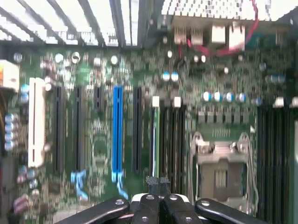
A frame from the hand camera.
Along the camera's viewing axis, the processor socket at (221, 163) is twenty-one centimetres out.
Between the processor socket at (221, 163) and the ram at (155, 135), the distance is eight centimetres.
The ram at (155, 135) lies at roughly twenty centimetres from the camera.
